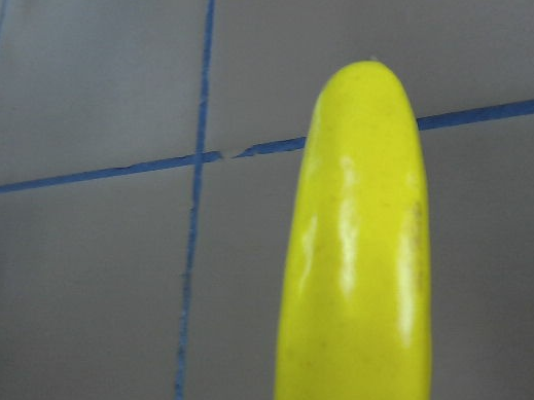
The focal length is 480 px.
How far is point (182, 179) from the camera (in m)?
0.453
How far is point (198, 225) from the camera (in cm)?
43.1
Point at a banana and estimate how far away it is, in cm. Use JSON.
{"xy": [354, 331], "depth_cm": 11.4}
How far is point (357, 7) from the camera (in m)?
0.402
